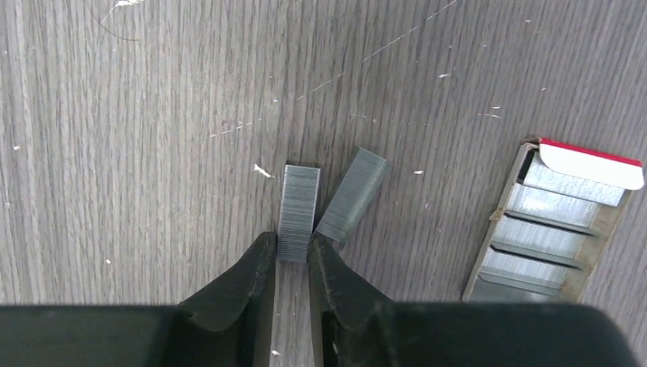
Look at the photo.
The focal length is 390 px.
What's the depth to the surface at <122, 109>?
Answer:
Roughly 13.4cm.
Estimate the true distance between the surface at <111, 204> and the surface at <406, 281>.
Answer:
About 11.9cm.
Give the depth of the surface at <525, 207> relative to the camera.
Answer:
Close to 14.8cm.
